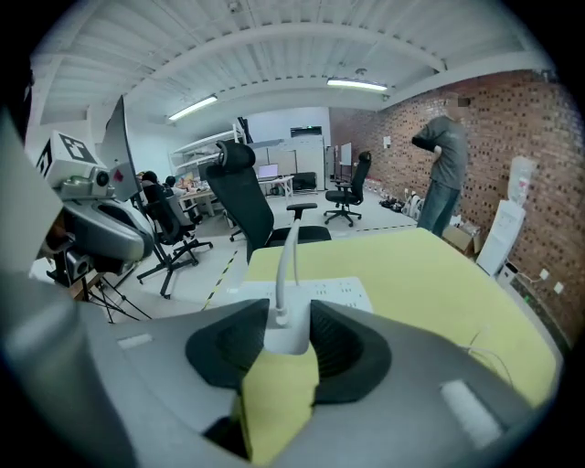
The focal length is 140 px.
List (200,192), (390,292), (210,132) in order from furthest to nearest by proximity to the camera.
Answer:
(210,132)
(200,192)
(390,292)

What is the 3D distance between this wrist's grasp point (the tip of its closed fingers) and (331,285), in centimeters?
14.8

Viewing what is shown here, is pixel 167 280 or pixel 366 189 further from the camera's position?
pixel 366 189

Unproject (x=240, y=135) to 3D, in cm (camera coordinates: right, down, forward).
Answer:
(-120.6, -226.4, 283.1)

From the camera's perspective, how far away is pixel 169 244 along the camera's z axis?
1.336 meters

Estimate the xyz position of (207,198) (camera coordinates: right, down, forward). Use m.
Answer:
(-2.015, -0.758, 3.012)

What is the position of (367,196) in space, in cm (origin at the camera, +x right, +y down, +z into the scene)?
(212.9, -94.6, 349.7)

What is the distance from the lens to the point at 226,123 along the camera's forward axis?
10.437 ft

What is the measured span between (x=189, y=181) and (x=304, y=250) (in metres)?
3.429

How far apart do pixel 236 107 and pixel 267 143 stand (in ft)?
4.971

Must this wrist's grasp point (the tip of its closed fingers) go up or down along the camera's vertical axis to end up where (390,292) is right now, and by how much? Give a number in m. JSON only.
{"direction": "down", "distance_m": 0.066}

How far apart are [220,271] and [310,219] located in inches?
64.01

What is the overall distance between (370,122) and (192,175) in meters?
5.141

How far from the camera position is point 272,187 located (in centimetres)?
437.1

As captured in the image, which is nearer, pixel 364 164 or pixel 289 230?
pixel 289 230

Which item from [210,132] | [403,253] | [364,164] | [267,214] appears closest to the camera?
[403,253]

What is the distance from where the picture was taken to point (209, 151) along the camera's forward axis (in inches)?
139.97

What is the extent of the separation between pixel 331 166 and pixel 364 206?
190.87 inches

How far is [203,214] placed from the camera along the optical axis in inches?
130.46

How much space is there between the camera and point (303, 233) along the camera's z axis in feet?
3.554

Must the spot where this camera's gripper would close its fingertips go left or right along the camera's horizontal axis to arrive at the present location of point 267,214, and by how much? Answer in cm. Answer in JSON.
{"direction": "left", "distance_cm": 16.5}

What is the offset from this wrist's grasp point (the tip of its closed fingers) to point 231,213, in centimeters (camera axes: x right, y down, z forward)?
(-27.7, -13.3, 52.1)

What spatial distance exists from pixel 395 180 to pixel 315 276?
150.13 inches

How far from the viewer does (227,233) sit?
224.4cm

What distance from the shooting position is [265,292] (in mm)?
229

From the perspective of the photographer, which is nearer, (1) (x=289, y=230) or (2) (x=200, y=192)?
(1) (x=289, y=230)

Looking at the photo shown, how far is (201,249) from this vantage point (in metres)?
1.846
